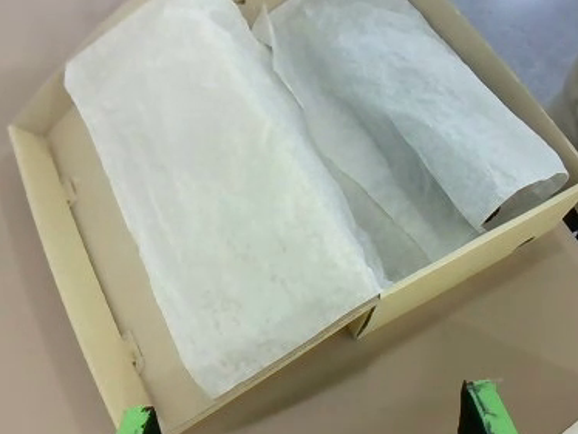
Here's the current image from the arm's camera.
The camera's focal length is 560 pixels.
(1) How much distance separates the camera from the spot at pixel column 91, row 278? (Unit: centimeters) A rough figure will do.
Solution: roughly 50 cm
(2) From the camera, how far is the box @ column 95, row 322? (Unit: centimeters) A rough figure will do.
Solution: roughly 46 cm
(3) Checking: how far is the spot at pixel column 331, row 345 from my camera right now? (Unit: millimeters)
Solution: roughly 465 mm
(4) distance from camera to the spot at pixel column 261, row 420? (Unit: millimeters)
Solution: roughly 442 mm
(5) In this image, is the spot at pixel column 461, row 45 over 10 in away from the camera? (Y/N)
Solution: Y
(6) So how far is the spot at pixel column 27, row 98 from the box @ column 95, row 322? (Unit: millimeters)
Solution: roughly 337 mm
